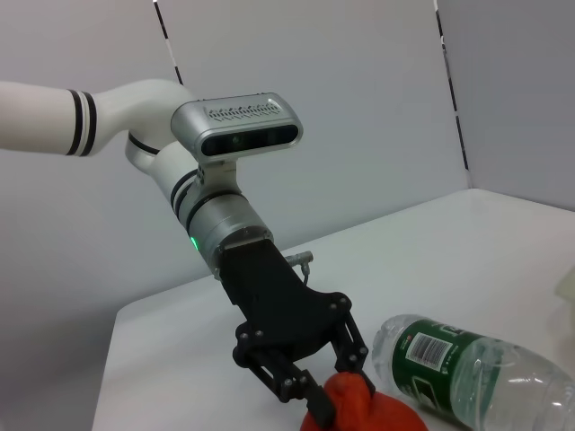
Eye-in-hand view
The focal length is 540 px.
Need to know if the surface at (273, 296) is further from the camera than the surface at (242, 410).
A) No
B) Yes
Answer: A
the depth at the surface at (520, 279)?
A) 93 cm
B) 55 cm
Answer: B
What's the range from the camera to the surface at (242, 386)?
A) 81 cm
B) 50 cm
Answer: B
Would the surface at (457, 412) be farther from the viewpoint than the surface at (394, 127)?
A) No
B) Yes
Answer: A
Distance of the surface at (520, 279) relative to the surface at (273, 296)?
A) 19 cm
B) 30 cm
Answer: B
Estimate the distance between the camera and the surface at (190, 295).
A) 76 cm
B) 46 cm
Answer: A
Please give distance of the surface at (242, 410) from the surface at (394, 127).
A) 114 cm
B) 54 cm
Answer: B
